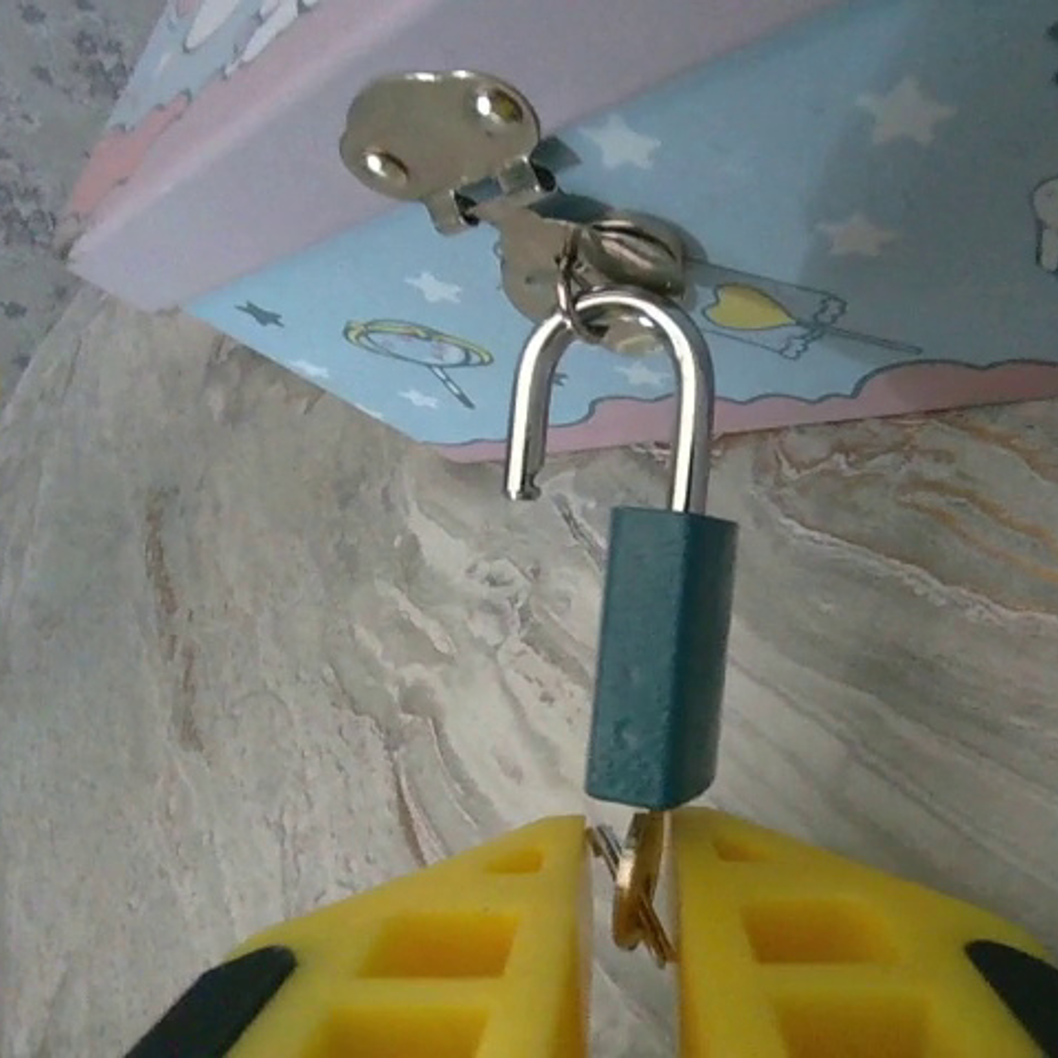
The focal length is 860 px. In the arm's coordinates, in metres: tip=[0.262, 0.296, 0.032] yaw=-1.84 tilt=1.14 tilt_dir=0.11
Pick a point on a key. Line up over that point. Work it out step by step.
Key: pixel (640, 900)
Spot straight below the gripper: (716, 875)
Offset right in the picture ≈ 0.008 m (measured parallel to the ground, though from here the point appears left of the landing spot)
Offset up in the picture ≈ -0.007 m
Picture right, in the arm's axes = (cos(yaw), sin(yaw)) = (cos(-1.84), sin(-1.84)) = (-0.266, -0.964)
Picture up, in the arm's axes = (-sin(yaw), cos(yaw)) = (0.964, -0.266)
Move = offset right * picture right + offset up * picture up = 0.008 * (-0.266, -0.964) + (-0.007) * (0.964, -0.266) = (-0.009, -0.006) m
Goal = tip + move = (0.262, 0.296) + (-0.009, -0.006) = (0.253, 0.290) m
Distance to move = sqrt((-0.009)^2 + (-0.006)^2) = 0.011 m
Lined up before moving (within 0.02 m)? 0.011 < 0.02, so yes
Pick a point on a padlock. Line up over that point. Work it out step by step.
Padlock: pixel (660, 655)
Spot straight below the gripper: (716, 875)
Offset right in the picture ≈ 0.020 m (measured parallel to the ground, though from here the point appears left of the landing spot)
Offset up in the picture ≈ 0.011 m
Picture right, in the arm's axes = (cos(yaw), sin(yaw)) = (cos(-1.84), sin(-1.84)) = (-0.266, -0.964)
Picture up, in the arm's axes = (-sin(yaw), cos(yaw)) = (0.964, -0.266)
Move = offset right * picture right + offset up * picture up = 0.020 * (-0.266, -0.964) + 0.011 * (0.964, -0.266) = (0.005, -0.022) m
Goal = tip + move = (0.262, 0.296) + (0.005, -0.022) = (0.267, 0.274) m
Distance to move = sqrt(0.005^2 + (-0.022)^2) = 0.023 m
Lined up before moving (within 0.02 m)? 0.023 >= 0.02, so no
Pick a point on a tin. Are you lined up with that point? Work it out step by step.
Tin: pixel (973, 243)
Spot straight below the gripper: (716, 875)
Offset right in the picture ≈ 0.052 m
Offset up in the picture ≈ 0.043 m
Picture right, in the arm's axes = (cos(yaw), sin(yaw)) = (cos(-1.84), sin(-1.84)) = (-0.266, -0.964)
Picture up, in the arm's axes = (-sin(yaw), cos(yaw)) = (0.964, -0.266)
Move = offset right * picture right + offset up * picture up = 0.052 * (-0.266, -0.964) + 0.043 * (0.964, -0.266) = (0.028, -0.062) m
Goal = tip + move = (0.262, 0.296) + (0.028, -0.062) = (0.290, 0.234) m
Distance to move = sqrt(0.028^2 + (-0.062)^2) = 0.068 m
Lined up (within 0.02 m)? 0.068 >= 0.02, so no
